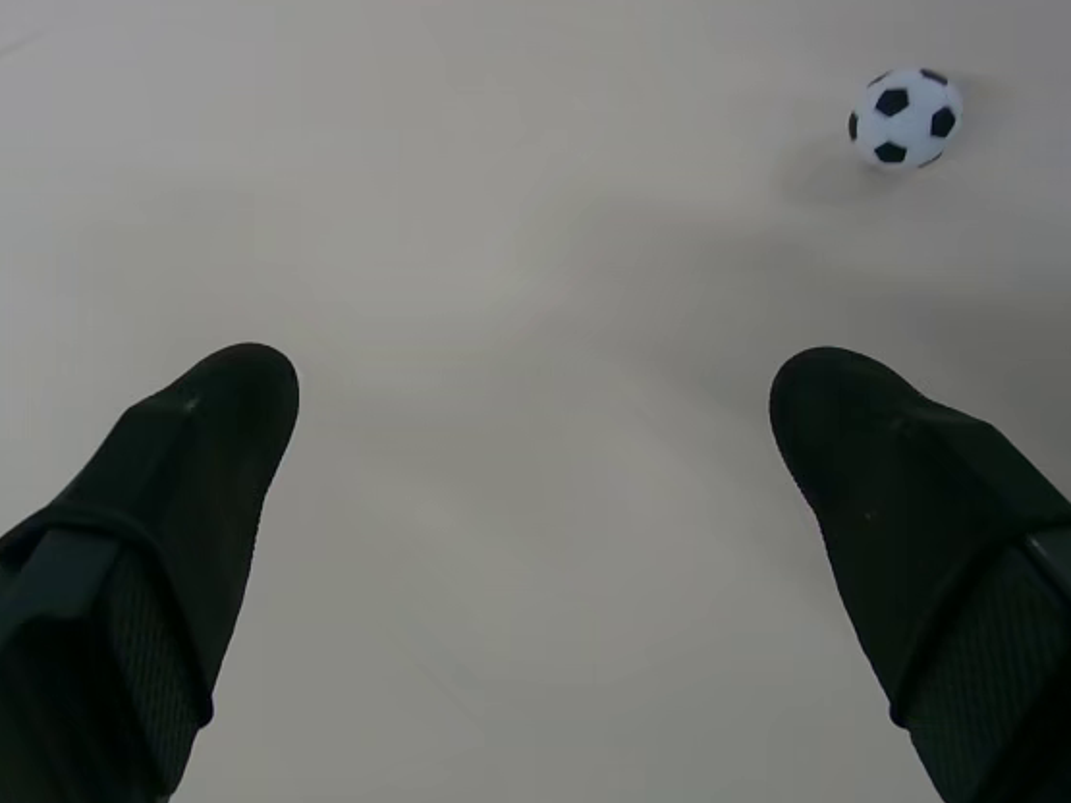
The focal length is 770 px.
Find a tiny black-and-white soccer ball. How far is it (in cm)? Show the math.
Location: (906, 118)
Opposite edges: (879, 164), (935, 71)
Size in pixels = √((935 − 879)² + (164 − 71)²) = 109 px
Real size ≈ 2.3 cm
Distance from the camera = focal length × real size / size in pixels = 770 × 2.3 / 109 = 16.2 cm
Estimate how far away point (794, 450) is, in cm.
10.0
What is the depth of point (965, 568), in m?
0.066
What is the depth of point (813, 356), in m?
0.098
